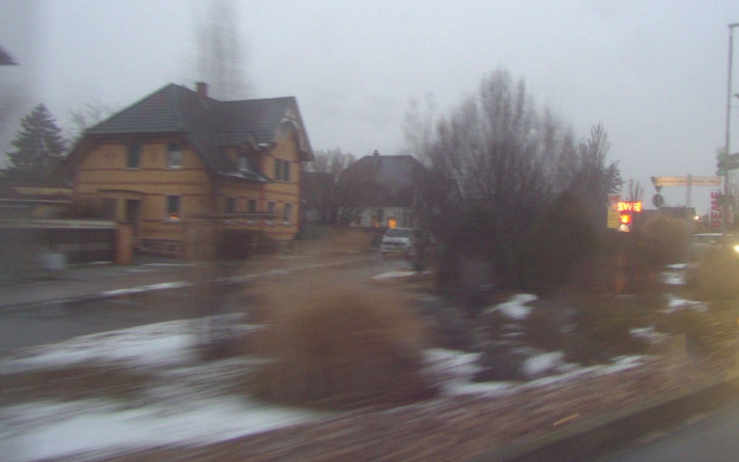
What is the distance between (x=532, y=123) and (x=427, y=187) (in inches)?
170

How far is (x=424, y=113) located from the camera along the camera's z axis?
17.7m

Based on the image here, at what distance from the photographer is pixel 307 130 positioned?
1471 inches

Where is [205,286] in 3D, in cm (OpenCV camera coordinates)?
(-190, 62, 638)

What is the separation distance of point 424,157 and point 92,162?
2381 centimetres

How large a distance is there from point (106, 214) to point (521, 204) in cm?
1883

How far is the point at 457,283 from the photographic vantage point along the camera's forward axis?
9.33m

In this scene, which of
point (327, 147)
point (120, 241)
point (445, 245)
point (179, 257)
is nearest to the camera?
point (179, 257)

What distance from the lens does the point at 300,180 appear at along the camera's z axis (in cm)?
4409

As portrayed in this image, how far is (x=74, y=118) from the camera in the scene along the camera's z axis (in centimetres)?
4249

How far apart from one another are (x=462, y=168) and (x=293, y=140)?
2004cm

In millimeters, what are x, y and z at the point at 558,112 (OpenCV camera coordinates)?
(6546, -3941, 17781)

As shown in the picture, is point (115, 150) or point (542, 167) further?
point (115, 150)

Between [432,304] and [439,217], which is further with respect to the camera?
[439,217]

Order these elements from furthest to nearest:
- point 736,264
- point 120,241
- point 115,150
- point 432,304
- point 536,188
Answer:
point 115,150 > point 120,241 > point 536,188 > point 736,264 > point 432,304

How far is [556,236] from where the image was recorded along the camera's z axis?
11324 millimetres

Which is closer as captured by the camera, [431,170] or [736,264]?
[736,264]

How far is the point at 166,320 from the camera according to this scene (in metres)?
9.32

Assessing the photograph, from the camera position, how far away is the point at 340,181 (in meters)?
42.8

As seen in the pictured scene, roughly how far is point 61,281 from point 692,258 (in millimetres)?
17534

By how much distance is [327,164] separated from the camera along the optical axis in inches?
1757

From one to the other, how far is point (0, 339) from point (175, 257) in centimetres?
462

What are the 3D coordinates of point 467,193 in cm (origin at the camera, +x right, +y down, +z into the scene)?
(382, -141, 2024)
